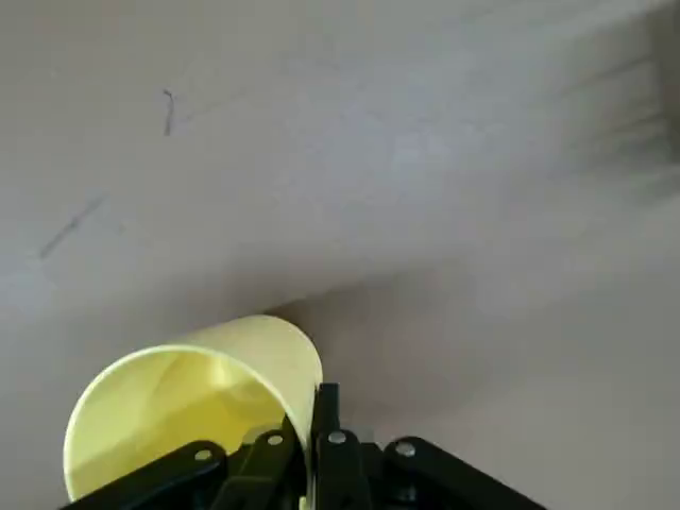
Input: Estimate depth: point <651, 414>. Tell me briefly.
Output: Looks like 205mm.
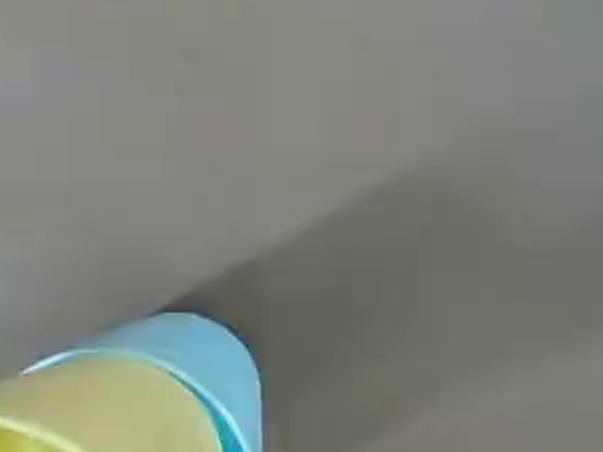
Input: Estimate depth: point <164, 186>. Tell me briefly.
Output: Looks like 264mm.
